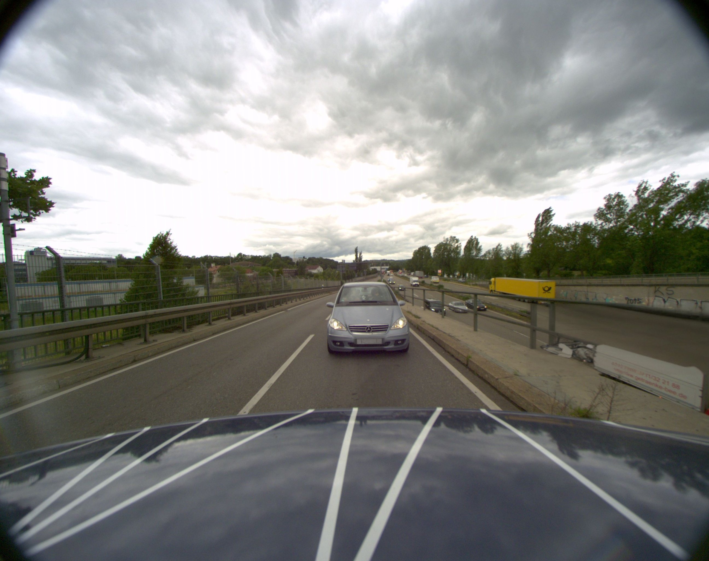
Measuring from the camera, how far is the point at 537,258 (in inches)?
2249

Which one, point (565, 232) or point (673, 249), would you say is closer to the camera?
point (673, 249)

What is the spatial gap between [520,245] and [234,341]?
91260mm

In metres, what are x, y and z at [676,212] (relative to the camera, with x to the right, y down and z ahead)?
(47.70, -10.55, 37.00)

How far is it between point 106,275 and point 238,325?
13.9 feet

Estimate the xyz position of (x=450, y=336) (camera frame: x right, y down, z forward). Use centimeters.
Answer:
(251, 141, 660)

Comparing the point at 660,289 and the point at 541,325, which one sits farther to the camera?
the point at 660,289

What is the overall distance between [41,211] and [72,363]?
390cm

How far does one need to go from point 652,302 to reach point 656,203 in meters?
22.4

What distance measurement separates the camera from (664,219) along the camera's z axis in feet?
131

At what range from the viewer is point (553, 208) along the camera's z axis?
65010mm

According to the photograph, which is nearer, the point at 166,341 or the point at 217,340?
the point at 166,341

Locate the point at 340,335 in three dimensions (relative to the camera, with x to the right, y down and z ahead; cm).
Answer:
(-32, 109, 514)

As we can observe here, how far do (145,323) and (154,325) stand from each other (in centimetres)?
21

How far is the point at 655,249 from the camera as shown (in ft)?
148

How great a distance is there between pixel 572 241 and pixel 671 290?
30.5 m

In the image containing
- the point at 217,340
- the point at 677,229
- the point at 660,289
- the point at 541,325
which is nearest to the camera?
the point at 217,340

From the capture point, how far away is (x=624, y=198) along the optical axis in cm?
4469

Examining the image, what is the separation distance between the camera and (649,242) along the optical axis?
40.5 metres

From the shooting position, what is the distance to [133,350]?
20.1ft

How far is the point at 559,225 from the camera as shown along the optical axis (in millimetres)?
57365

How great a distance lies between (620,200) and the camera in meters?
44.4

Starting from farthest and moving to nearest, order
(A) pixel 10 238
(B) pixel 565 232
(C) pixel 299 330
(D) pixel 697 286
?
(B) pixel 565 232 → (D) pixel 697 286 → (C) pixel 299 330 → (A) pixel 10 238
